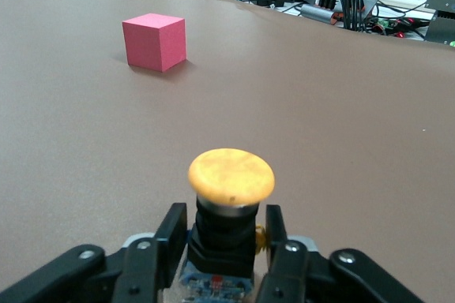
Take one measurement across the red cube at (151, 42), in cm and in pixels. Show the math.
True size ~ 7.9 cm
Opposite edges: (125, 43), (185, 41)
Size in pixels = sqrt((185 - 125)**2 + (43 - 41)**2) = 60 px
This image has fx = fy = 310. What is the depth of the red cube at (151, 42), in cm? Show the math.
Depth = focal length * true size / size in pixels = 310 * 7.9 / 60 = 40.8 cm
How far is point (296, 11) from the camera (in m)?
0.832
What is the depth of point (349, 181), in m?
0.245
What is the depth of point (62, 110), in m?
0.316
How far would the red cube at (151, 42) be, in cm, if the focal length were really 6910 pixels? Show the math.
Depth = focal length * true size / size in pixels = 6910 * 7.9 / 60 = 909.8 cm
